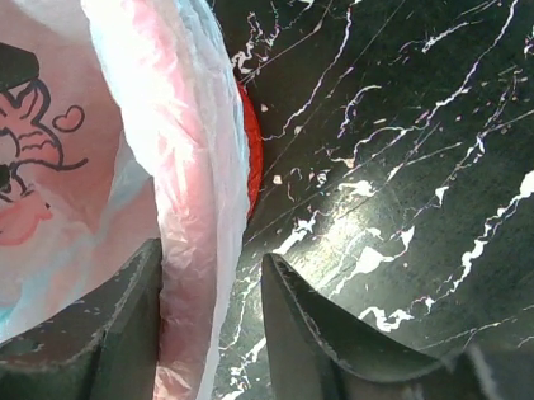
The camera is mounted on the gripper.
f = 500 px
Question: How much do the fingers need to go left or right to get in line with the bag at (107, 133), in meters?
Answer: left: 0.076 meters

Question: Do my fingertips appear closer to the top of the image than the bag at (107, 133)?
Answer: no

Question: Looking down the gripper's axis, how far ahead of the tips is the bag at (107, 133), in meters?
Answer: about 0.179 meters

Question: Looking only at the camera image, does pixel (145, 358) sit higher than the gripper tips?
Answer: no

